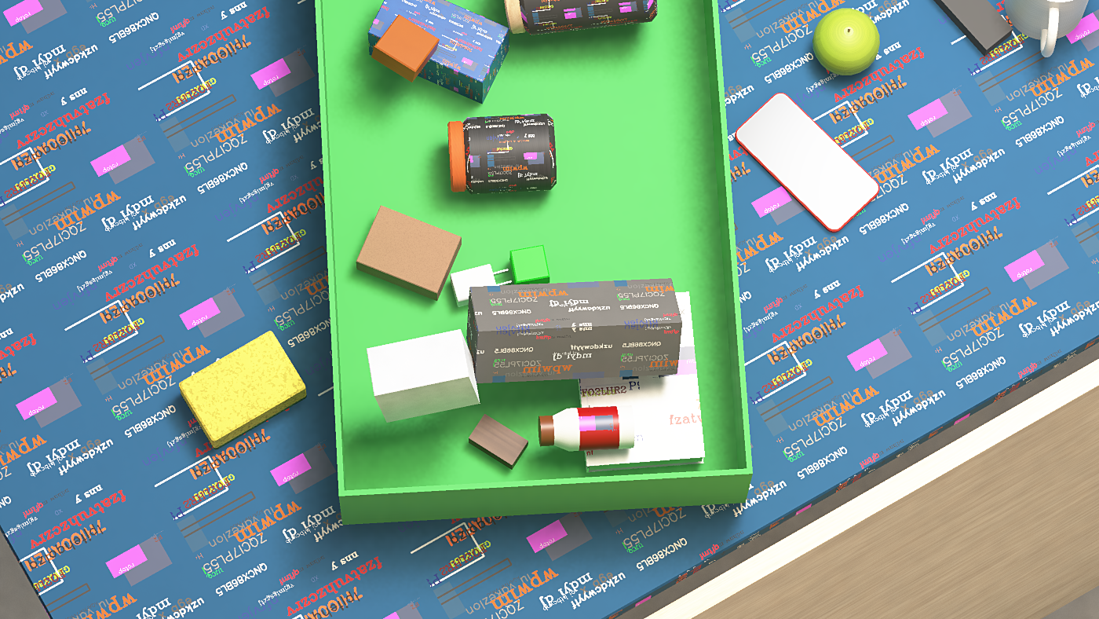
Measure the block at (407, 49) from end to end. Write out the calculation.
True size ≈ 5.1 cm
Opposite edges: (383, 34), (427, 61)
Apparent size = sqrt((427 - 383)^2 + (61 - 34)^2) = 52 px
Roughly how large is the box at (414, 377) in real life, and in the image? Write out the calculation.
True size ≈ 9.8 cm
Opposite edges: (373, 386), (473, 365)
Apparent size = sqrt((473 - 373)^2 + (386 - 365)^2) = 102 px
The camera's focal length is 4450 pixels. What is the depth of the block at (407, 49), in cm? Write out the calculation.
Distance = focal length * true size / apparent size = 4450 * 5.1 / 52 = 436.4 cm
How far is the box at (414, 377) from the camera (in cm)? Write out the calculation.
Distance = focal length * true size / apparent size = 4450 * 9.8 / 102 = 427.5 cm
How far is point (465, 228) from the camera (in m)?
4.483
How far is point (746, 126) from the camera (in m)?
4.512
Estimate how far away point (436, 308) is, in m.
4.460
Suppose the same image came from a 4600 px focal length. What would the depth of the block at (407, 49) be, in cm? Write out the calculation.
Distance = focal length * true size / apparent size = 4600 * 5.1 / 52 = 451.2 cm
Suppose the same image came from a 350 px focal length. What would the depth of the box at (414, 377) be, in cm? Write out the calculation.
Distance = focal length * true size / apparent size = 350 * 9.8 / 102 = 33.6 cm
